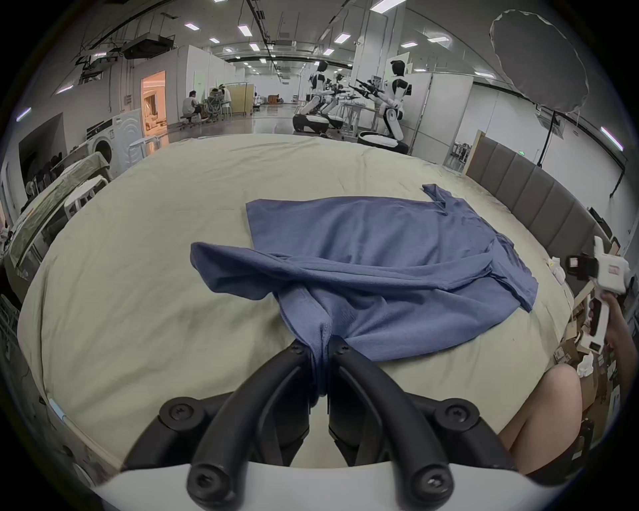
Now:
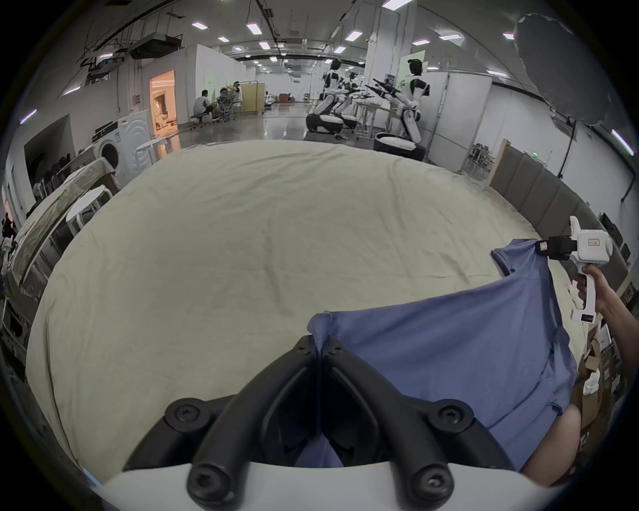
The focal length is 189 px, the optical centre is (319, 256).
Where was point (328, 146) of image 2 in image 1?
[306, 138]
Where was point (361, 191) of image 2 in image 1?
[327, 167]
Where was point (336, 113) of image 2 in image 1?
[323, 114]
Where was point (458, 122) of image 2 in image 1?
[441, 120]
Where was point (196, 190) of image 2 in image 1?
[188, 169]
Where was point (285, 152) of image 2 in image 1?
[266, 142]
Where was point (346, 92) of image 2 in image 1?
[332, 93]
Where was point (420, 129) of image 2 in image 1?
[403, 127]
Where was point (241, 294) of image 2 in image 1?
[218, 225]
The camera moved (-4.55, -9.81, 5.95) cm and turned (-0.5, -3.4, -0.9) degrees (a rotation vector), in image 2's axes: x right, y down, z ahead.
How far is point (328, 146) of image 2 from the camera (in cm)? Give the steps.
Same point in image 1: (306, 138)
Lens distortion: too large to triangulate
Depth by eye: about 72.1 cm
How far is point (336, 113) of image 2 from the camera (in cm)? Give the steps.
Same point in image 1: (323, 114)
Lens distortion: too large to triangulate
Depth by eye: about 381.9 cm
